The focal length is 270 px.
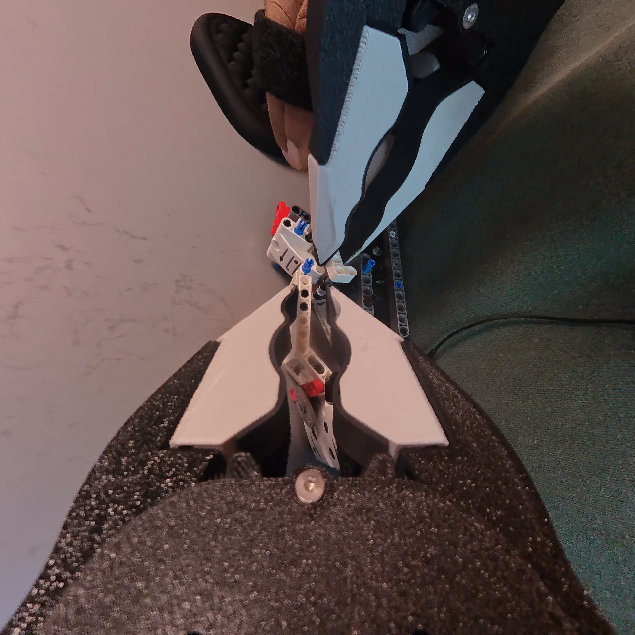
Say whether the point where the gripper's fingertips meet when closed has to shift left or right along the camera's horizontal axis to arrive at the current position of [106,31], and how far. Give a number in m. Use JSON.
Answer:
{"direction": "left", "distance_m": 0.137}

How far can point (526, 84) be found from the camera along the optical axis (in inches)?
5.86

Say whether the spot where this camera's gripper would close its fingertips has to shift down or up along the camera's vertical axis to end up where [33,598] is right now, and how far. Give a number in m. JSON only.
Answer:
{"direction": "down", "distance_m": 0.060}

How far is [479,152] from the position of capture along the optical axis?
16.2 centimetres

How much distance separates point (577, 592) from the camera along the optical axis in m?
0.043

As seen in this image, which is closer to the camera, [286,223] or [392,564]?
[392,564]

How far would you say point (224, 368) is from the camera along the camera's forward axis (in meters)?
0.084

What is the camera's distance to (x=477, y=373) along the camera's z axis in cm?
15.0

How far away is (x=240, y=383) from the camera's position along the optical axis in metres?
0.079

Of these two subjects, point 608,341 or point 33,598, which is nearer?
point 33,598

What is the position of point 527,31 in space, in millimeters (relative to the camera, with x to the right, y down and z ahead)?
(75, -103, 96)

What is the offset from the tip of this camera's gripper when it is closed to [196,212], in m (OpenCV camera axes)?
(-0.080, -0.055, 0.023)

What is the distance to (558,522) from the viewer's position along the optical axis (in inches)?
4.68

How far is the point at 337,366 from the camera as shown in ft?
0.547

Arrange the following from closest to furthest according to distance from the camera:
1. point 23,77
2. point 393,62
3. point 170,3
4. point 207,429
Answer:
1. point 207,429
2. point 393,62
3. point 23,77
4. point 170,3

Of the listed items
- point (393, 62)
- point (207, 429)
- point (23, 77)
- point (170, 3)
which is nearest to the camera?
point (207, 429)

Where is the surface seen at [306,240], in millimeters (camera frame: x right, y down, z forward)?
(-7, -48, 168)

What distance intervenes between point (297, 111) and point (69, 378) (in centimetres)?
14.9

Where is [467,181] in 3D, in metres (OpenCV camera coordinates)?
(0.093, -0.085, 0.166)

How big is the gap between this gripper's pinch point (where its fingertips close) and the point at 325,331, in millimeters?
34

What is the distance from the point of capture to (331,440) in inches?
5.31

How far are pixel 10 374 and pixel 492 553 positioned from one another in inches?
6.39

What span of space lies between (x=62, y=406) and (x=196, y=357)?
0.239ft

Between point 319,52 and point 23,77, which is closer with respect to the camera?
point 319,52

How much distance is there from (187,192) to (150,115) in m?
0.056

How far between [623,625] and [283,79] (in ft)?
0.821

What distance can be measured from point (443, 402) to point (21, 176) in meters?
0.202
